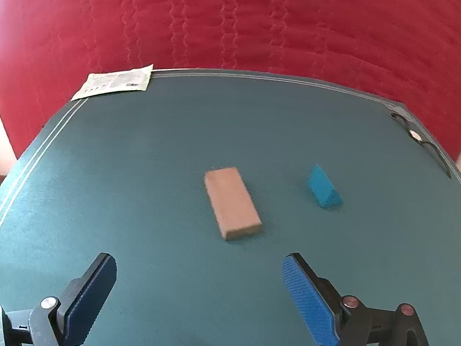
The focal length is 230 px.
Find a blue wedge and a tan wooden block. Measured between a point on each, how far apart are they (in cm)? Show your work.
Blue wedge: pixel (324, 187), depth ~ 17.1 cm
Tan wooden block: pixel (232, 203), depth ~ 16.6 cm
Difference across the image ~ 8.2 cm
Depth difference = 17.1 - 16.6 = 0.5 cm
Distance = sqrt(difference across the image**2 + depth difference**2) = sqrt(8.2**2 + 0.5**2) = 8.2 cm
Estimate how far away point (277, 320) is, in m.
0.12
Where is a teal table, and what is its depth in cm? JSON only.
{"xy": [163, 139], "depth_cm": 24.6}
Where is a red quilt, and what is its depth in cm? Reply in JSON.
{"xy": [236, 8], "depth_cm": 32.4}
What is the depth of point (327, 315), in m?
0.06
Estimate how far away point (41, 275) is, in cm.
13.7
